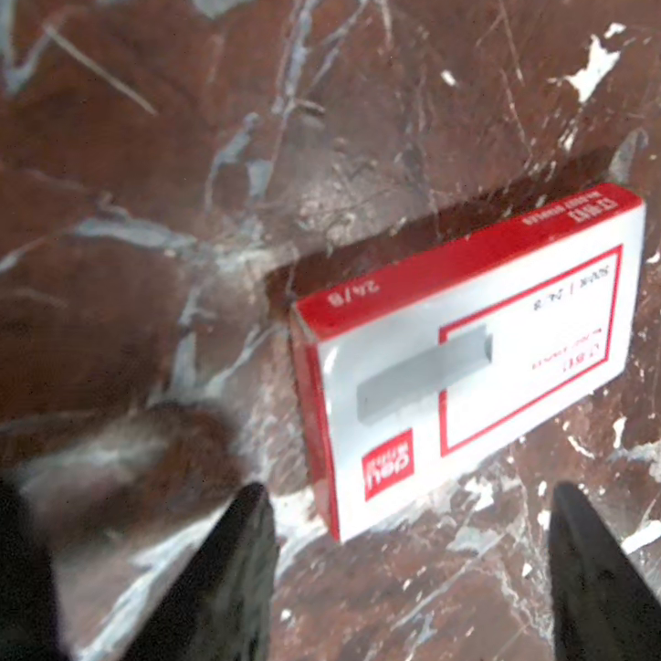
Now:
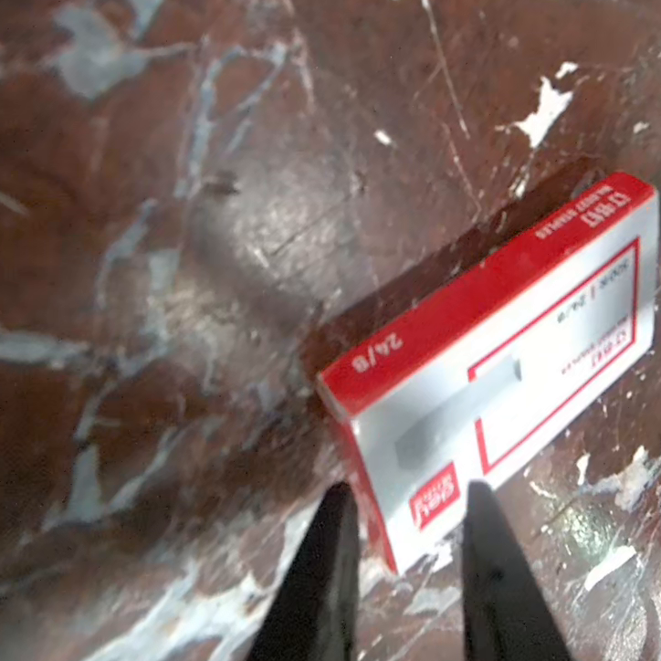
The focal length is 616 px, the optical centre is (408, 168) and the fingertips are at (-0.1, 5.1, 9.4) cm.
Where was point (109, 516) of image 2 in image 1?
[201, 402]
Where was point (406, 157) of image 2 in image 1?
[468, 99]
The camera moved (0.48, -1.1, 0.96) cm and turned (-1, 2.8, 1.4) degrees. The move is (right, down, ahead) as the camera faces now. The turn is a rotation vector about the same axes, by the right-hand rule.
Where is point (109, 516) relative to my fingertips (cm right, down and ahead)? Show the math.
Match in image 1: (201, 402)
Lens distortion: small
Without the rotation = (201, 402) rotated by (1, -2.8, -1.4) degrees = (174, 399)
Parallax in y = 399 - 516 = -117 px
Pixels from centre = 399 - 168 = 231 px
Depth = (focal length * move down - pixels from centre * move ahead) / parallax = (616 * (-1.1) - 231 * 0.96) / (-117) = (-677.6 - 221.76) / (-117) = -899.36 / (-117) = 7.7 cm
Right of the camera: about -3.8 cm
Down from the camera: about 4.1 cm
Offset = (right, down, depth) - fingertips = (-3.8, 4.1, 7.7) - (-0.1, 5.1, 9.4) = (-3.7, -1.0, -1.7) cm
Between the fingers? maybe
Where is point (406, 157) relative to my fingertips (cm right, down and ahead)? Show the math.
Match in image 1: (468, 99)
Lens distortion: small
Without the rotation = (468, 99) rotated by (1, -2.8, -1.4) degrees = (436, 87)
Parallax in y = 87 - 157 = -70 px
Pixels from centre = 87 - 168 = -81 px
Depth = (focal length * move down - pixels from centre * move ahead) / parallax = (616 * (-1.1) - (-81) * 0.96) / (-70) = (-677.6 - (-77.76)) / (-70) = -599.84 / (-70) = 8.6 cm
Right of the camera = (x - centre x) * depth / focal length = (406 - 408) * 8.6 / 616 = 0.0 cm
Down from the camera = (y - centre y) * depth / focal length = (157 - 168) * 8.6 / 616 = -0.2 cm
Offset = (right, down, depth) - fingertips = (0.0, -0.2, 8.6) - (-0.1, 5.1, 9.4) = (0.1, -5.3, -0.8) cm
Between the fingers? no
